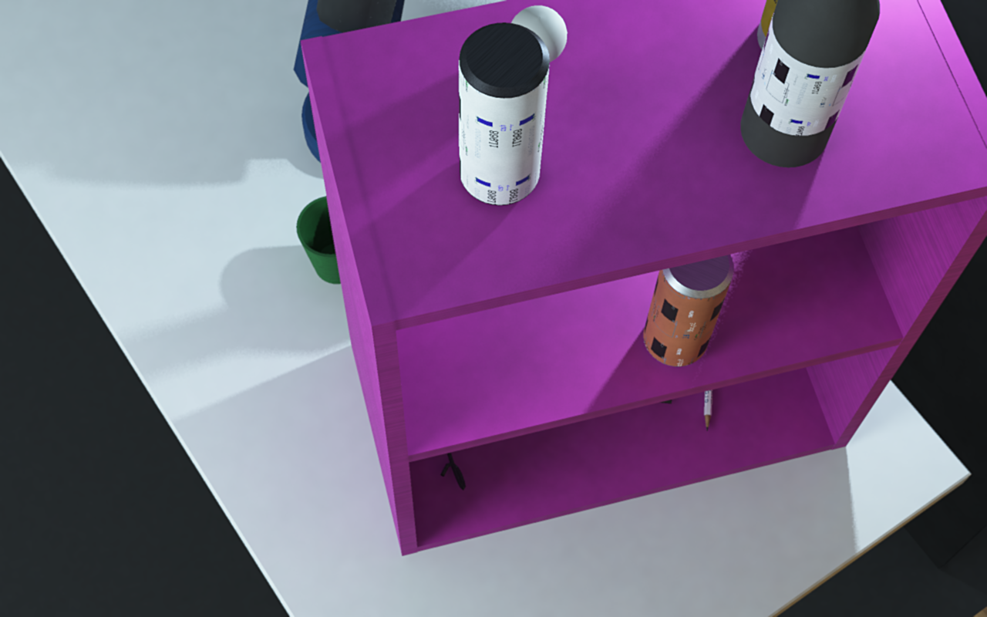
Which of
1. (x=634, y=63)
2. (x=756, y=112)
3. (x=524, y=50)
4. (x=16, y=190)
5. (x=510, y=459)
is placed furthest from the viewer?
(x=16, y=190)

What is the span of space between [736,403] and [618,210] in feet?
1.74

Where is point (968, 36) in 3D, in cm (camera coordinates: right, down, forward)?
(50.5, -28.9, 157.8)

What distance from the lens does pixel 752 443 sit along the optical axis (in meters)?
1.44

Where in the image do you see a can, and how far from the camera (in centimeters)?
[686,309], 110.3 centimeters

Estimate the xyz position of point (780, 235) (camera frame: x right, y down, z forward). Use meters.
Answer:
(0.189, -0.048, 0.976)

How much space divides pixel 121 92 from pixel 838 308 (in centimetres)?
82.8

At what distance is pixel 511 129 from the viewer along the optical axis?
2.924 ft

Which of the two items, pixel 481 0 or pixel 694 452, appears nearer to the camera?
pixel 694 452

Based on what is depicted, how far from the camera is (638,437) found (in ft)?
4.73

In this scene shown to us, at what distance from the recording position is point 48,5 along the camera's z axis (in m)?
1.67

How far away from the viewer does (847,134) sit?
3.300ft

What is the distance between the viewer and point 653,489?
1.42 m

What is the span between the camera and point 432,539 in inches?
54.84

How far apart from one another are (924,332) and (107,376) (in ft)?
4.25

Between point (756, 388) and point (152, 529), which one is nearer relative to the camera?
point (756, 388)

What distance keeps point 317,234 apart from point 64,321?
111.3 centimetres

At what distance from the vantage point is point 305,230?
148.4 cm
